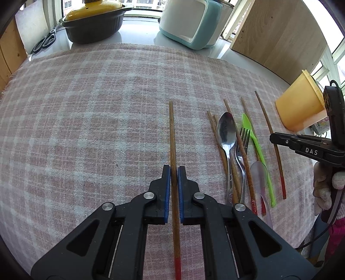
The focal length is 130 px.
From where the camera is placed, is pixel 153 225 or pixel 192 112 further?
pixel 192 112

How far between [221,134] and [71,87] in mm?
236

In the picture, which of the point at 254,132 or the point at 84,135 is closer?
the point at 84,135

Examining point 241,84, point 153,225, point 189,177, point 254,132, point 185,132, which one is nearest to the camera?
point 153,225

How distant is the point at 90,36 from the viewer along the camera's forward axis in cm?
18.8

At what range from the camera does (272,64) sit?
0.380m

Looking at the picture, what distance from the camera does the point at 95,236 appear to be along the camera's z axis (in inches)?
1.62

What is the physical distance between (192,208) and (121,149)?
4.06 inches

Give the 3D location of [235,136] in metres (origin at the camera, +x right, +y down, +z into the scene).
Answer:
(0.089, 0.000, 0.173)

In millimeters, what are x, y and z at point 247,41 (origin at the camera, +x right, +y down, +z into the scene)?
(257, -326, 314)

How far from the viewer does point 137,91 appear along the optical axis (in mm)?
178

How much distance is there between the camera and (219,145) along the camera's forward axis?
172 millimetres

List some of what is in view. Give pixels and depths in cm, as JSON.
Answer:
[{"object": "lone red-tipped chopstick", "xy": [172, 131], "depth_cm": 16.4}, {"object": "checked cloth", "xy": [86, 120], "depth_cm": 14.2}]

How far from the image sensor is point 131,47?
220mm

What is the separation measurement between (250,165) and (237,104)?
0.379ft

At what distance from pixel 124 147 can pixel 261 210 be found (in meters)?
0.224

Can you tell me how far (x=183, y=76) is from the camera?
0.705 ft

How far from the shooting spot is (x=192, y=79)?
8.53 inches
